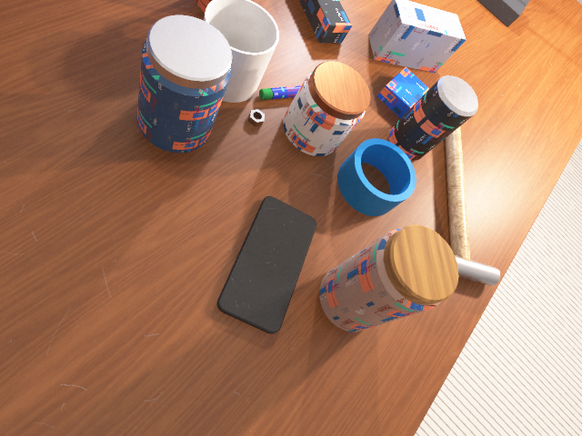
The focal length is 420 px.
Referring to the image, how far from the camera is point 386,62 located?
2.334ft

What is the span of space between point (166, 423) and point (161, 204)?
22.3 centimetres

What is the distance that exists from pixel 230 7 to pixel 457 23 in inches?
15.72

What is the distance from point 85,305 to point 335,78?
14.64 inches

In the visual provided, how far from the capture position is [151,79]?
1.311ft

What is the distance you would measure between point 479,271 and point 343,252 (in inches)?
7.74

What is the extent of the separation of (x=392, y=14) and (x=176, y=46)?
41.1cm

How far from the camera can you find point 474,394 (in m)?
1.293

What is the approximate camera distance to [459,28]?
0.690m

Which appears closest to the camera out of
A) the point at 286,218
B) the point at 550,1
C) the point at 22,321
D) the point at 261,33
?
the point at 22,321

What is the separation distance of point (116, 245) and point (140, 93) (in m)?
0.162

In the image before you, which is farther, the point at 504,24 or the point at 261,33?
the point at 504,24

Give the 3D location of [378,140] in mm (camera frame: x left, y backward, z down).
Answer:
(-119, -563, -105)

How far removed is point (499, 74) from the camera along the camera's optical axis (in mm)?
832

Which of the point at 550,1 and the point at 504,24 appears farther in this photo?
the point at 550,1

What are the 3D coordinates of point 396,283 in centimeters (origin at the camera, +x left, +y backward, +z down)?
(-9.2, -36.5, 5.8)

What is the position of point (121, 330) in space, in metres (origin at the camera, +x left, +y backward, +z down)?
(0.164, -0.401, 0.108)

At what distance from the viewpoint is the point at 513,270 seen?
1570 millimetres

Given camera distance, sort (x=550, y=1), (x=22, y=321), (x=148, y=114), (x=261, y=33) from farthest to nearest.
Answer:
1. (x=550, y=1)
2. (x=261, y=33)
3. (x=148, y=114)
4. (x=22, y=321)

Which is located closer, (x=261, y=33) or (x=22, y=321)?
(x=22, y=321)

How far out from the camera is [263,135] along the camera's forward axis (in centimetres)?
55.6

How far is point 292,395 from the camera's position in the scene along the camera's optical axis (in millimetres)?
436

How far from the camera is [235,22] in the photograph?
0.545 meters
